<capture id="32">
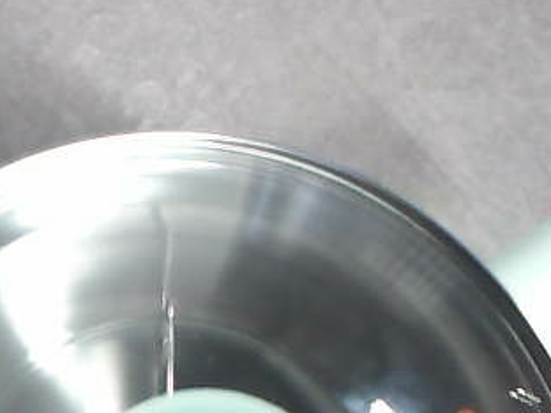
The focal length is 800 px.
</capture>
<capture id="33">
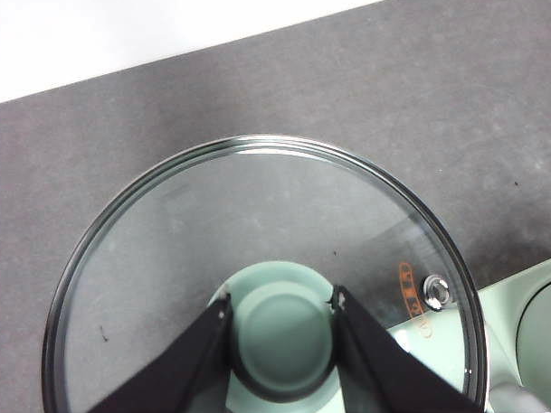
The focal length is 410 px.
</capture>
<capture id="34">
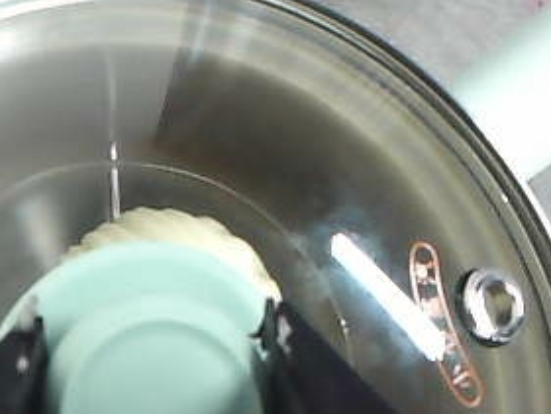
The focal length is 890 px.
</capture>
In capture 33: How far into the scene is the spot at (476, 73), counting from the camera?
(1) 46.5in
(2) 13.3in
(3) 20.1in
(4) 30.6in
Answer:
3
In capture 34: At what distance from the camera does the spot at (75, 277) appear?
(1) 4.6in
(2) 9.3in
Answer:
1
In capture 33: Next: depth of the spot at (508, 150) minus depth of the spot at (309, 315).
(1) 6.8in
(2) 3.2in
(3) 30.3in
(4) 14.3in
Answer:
4
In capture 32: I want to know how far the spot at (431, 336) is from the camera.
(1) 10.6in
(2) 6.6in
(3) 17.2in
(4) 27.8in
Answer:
2
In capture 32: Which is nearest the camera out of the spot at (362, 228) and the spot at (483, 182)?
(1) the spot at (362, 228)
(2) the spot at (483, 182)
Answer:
1
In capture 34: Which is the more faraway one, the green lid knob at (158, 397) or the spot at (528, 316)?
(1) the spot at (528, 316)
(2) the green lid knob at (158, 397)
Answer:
1
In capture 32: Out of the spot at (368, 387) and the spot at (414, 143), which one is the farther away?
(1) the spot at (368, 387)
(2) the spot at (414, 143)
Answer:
2
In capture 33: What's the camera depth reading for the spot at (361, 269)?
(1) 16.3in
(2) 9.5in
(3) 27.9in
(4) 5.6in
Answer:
1
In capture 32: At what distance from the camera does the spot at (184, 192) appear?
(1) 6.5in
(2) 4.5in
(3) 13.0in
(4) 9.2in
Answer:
1
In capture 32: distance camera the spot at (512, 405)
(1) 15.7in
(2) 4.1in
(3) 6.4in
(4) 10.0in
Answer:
3
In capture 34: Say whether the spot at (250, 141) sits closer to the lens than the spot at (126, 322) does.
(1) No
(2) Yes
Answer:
1
